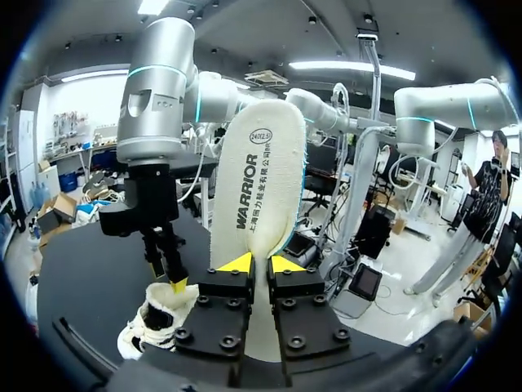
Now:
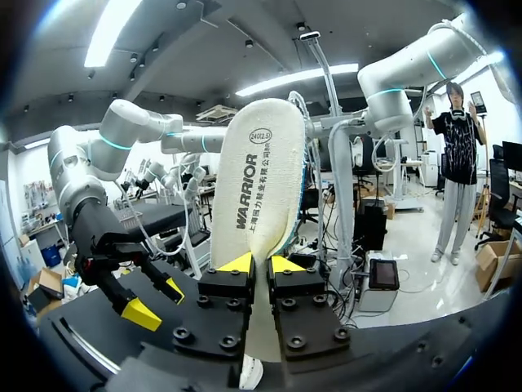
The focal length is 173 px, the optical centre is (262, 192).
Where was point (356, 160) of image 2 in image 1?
[379, 166]
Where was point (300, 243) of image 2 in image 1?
[306, 225]
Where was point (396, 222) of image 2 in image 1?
[401, 239]
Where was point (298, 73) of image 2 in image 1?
[355, 62]
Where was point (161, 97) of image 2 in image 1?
[214, 50]
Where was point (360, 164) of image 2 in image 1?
[381, 171]
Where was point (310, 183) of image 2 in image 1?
[333, 172]
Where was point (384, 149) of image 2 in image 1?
[414, 164]
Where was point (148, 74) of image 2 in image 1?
[204, 27]
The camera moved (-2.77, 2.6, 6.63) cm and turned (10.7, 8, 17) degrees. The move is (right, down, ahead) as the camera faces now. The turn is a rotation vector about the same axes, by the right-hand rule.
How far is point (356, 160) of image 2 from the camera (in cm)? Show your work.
Match in image 1: (379, 166)
Lens distortion: too large to triangulate
Depth ≈ 83.6 cm
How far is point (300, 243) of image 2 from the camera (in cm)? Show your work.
Match in image 1: (306, 225)
Lens distortion: small
Without the rotation = (306, 225) rotated by (-10.7, -8, -17) degrees = (295, 247)
Disparity in x = 295 - 300 = -5 px, too small to triangulate
Depth ≈ 130.9 cm
